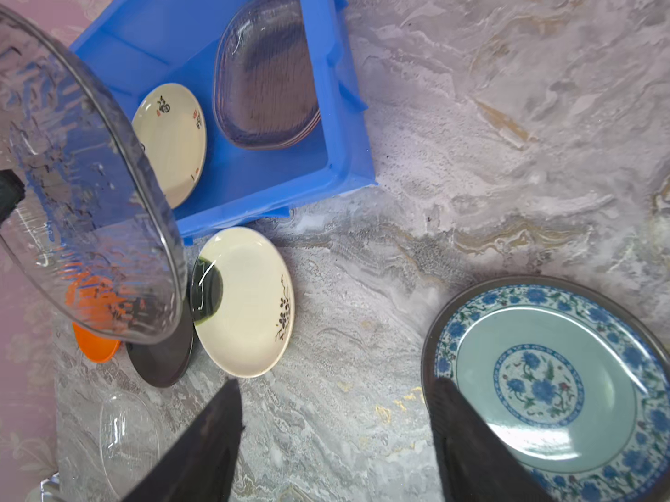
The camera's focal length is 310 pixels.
1. Do we move right or left to line up with the plastic bin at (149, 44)?
A: right
B: left
B: left
2. Do we move right or left to line up with the blotched cream plate at (168, 120)?
A: right
B: left
B: left
3. In the gripper's own coordinates, how far up or down is the blotched cream plate at (168, 120) from its approach axis?
0.7in up.
4. Depth estimate for the plastic bin, please.
A: 14.4in
B: 28.1in
A: 14.4in
